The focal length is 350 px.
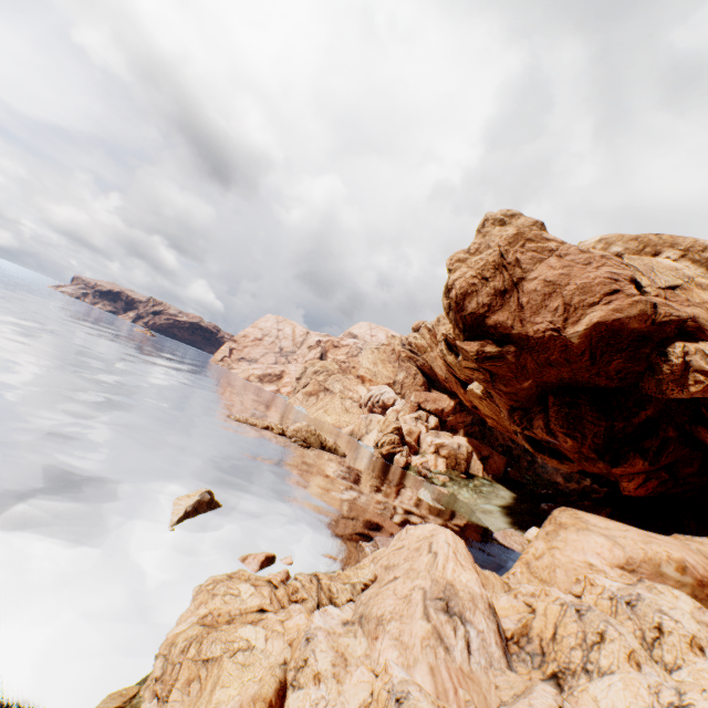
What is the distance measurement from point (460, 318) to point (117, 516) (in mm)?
36451

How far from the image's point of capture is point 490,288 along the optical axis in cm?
3831

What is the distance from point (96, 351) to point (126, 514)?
1874 inches

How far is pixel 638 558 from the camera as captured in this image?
9211 mm

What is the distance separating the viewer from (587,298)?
32.2 metres

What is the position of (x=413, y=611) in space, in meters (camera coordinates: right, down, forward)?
(1.28, 5.57, 7.67)

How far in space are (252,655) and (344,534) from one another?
16240 millimetres

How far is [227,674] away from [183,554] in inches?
335

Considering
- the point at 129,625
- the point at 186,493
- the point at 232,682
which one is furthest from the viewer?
the point at 186,493

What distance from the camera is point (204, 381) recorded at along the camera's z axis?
69188 millimetres

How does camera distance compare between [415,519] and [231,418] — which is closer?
[415,519]

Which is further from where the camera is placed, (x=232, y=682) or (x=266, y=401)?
(x=266, y=401)

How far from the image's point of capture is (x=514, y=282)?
121ft

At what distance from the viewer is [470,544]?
32.8 meters

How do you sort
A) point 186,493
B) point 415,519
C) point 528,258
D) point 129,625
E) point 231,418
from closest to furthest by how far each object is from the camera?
point 129,625 < point 186,493 < point 415,519 < point 528,258 < point 231,418

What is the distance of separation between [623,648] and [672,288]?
39.3 metres

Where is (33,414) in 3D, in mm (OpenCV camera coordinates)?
(-19635, 3696, 21703)

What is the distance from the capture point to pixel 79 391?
3019cm

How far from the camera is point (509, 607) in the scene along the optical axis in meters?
8.92

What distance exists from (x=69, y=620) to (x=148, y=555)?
384cm

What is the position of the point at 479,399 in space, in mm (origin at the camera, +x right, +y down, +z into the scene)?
(21680, 7927, 61125)

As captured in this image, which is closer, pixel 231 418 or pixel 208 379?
pixel 231 418

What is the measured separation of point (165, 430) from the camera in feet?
95.4
